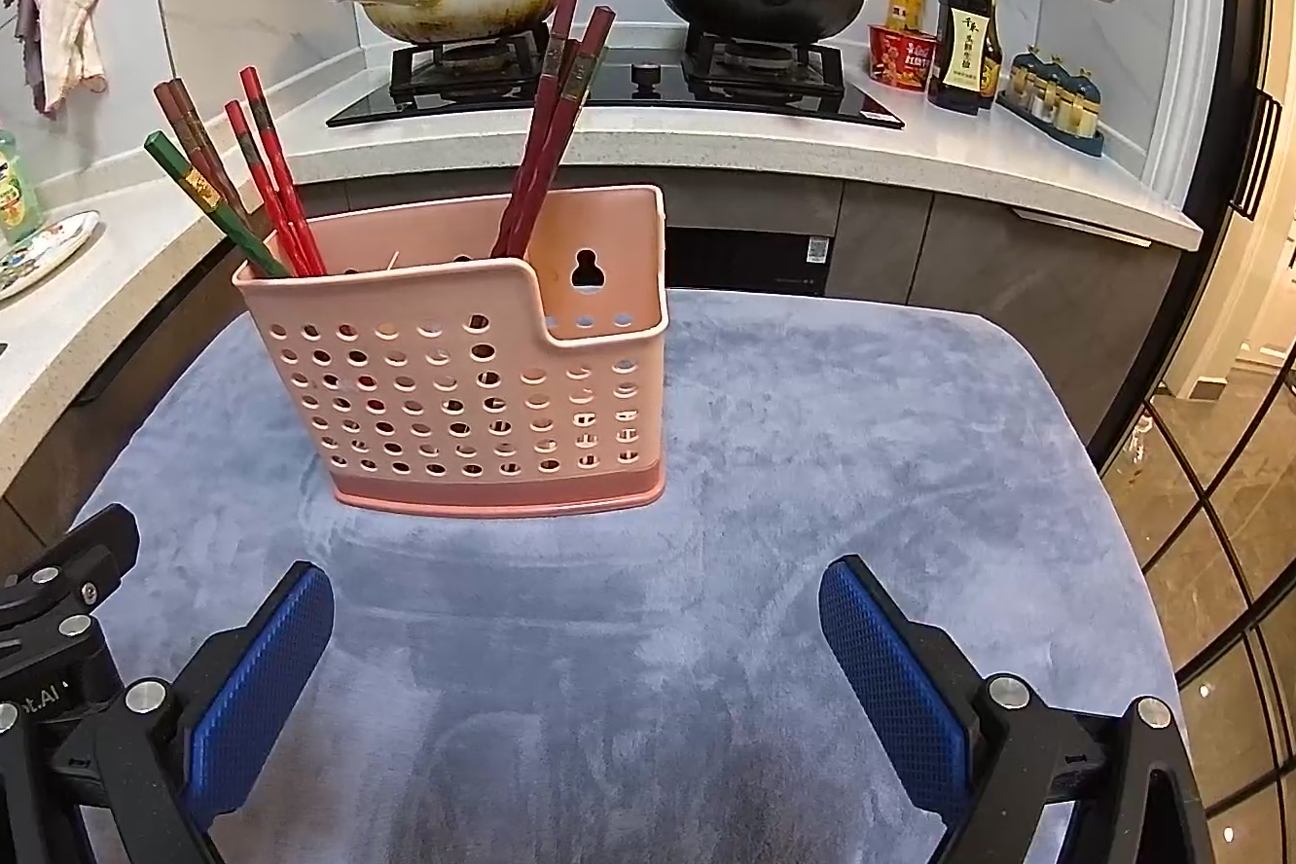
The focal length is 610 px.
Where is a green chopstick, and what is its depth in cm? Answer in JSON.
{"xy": [160, 148], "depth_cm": 15.9}
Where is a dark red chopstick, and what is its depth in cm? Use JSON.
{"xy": [549, 86], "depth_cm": 21.7}
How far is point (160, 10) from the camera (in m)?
0.499
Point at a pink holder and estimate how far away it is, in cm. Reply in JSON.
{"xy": [451, 380], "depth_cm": 25.4}
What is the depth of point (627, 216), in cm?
26.0
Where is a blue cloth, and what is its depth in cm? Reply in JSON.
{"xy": [581, 762], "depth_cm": 20.8}
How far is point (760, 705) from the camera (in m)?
0.219
